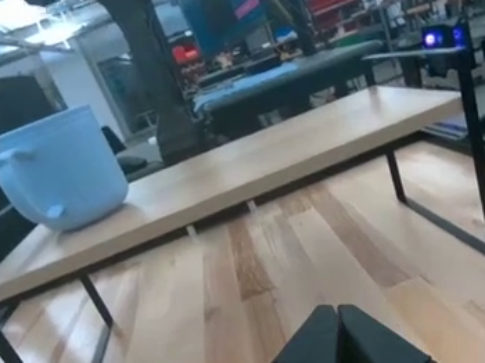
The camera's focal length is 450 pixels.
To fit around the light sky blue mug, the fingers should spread 8.5 cm.
